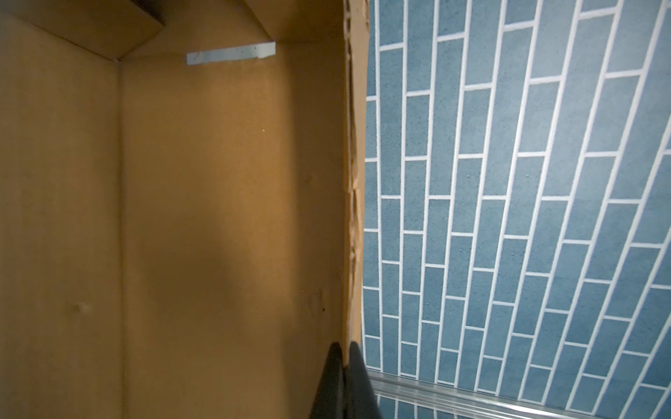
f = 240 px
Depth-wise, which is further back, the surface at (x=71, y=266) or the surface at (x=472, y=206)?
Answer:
The surface at (x=472, y=206)
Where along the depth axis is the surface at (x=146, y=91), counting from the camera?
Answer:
5.5 inches
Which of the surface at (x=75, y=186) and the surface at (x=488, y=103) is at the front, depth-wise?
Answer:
The surface at (x=75, y=186)
